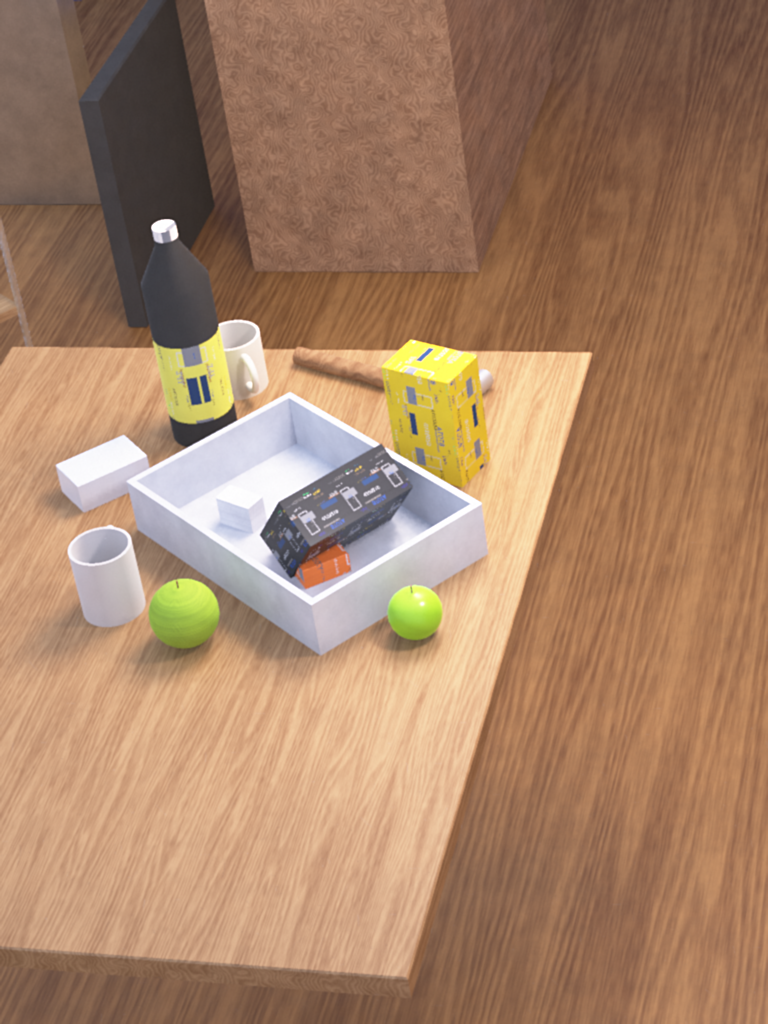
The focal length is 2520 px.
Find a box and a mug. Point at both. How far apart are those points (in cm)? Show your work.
Box: pixel (437, 411), depth ≈ 311.6 cm
Mug: pixel (107, 576), depth ≈ 298.6 cm
Difference across the image ≈ 44.2 cm
Depth difference = 311.6 - 298.6 = 13.0 cm
Distance = sqrt(difference across the image^2 + depth difference^2) = sqrt(44.2^2 + 13.0^2) = 46.1 cm
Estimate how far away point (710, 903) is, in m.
3.615
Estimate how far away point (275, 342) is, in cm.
504.2
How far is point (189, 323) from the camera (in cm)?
321.3
